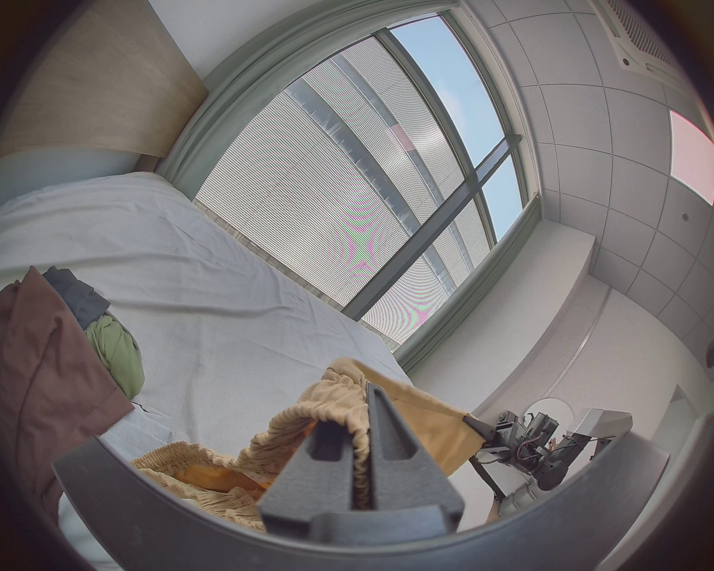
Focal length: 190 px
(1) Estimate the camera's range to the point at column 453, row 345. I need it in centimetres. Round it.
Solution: Along the camera's viewing axis, the point at column 453, row 345 is 192 cm out.
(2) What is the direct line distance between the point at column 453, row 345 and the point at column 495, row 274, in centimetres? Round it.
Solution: Going straight from the point at column 453, row 345 to the point at column 495, row 274 covers 92 cm.
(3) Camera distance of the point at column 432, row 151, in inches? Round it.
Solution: Measured from the camera, the point at column 432, row 151 is 49 in away.
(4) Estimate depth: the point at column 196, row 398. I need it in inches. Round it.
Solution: From where the picture was taken, the point at column 196, row 398 is about 9 in away.
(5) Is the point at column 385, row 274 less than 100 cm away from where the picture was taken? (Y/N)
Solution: N
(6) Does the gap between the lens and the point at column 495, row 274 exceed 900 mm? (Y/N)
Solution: Y
